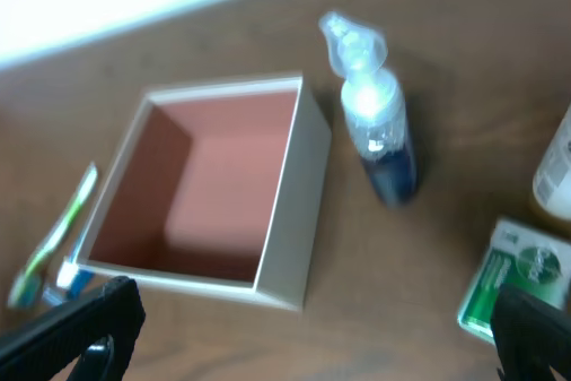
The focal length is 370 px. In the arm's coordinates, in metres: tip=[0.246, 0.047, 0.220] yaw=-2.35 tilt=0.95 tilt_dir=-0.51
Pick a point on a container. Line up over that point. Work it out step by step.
Container: pixel (203, 222)
Where the gripper would land: (413, 347)
Offset right in the picture: about -0.210 m
Offset up in the picture: about 0.126 m
Picture right, in the arm's axes = (cos(yaw), sin(yaw)) = (cos(-2.35), sin(-2.35)) = (-0.703, -0.711)
Picture up, in the arm's axes = (-sin(yaw), cos(yaw)) = (0.711, -0.703)
Move = offset right * picture right + offset up * picture up = -0.210 * (-0.703, -0.711) + 0.126 * (0.711, -0.703) = (0.237, 0.061) m
Goal = tip + move = (0.246, 0.047) + (0.237, 0.061) = (0.483, 0.108) m
Distance to move = sqrt(0.237^2 + 0.061^2) = 0.245 m
Lined up already (within 0.02 m)? 0.245 >= 0.02, so no
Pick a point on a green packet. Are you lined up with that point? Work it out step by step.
Green packet: pixel (532, 261)
Where the gripper would land: (413, 347)
Offset right in the picture: about 0.092 m
Offset up in the picture: about 0.054 m
Picture right, in the arm's axes = (cos(yaw), sin(yaw)) = (cos(-2.35), sin(-2.35)) = (-0.703, -0.711)
Picture up, in the arm's axes = (-sin(yaw), cos(yaw)) = (0.711, -0.703)
Move = offset right * picture right + offset up * picture up = 0.092 * (-0.703, -0.711) + 0.054 * (0.711, -0.703) = (-0.026, -0.103) m
Goal = tip + move = (0.246, 0.047) + (-0.026, -0.103) = (0.220, -0.056) m
Distance to move = sqrt((-0.026)^2 + (-0.103)^2) = 0.106 m
Lined up (within 0.02 m)? 0.106 >= 0.02, so no
